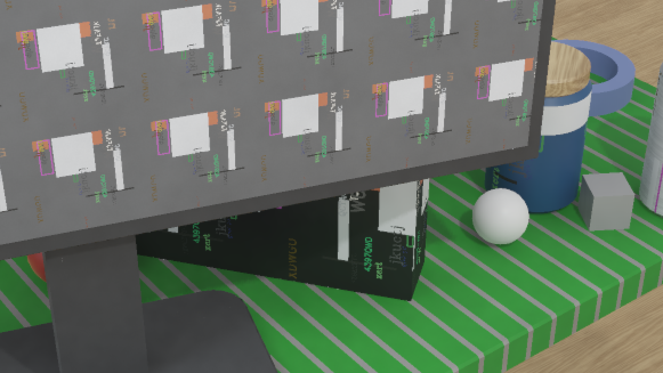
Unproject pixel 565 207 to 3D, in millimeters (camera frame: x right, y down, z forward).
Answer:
(188, 17, 1007)

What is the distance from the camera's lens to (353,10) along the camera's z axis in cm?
71.3

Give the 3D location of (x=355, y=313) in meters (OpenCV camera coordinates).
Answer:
(0.017, 0.091, 0.892)

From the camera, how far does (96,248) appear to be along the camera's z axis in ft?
2.463

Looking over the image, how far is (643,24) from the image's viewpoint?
2823 mm

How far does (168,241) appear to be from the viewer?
0.932m

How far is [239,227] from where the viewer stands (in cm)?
90.7

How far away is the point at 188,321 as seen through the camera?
2.844 feet

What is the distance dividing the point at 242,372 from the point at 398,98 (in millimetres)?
213

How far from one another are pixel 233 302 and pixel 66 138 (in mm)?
234

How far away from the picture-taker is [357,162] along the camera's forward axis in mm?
771

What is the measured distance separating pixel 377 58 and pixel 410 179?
9.4 cm

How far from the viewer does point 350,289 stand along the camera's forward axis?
91.1 cm

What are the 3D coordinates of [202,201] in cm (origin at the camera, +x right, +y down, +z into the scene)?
(-7.7, 0.9, 74.7)

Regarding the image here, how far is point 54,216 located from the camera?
28.23 inches
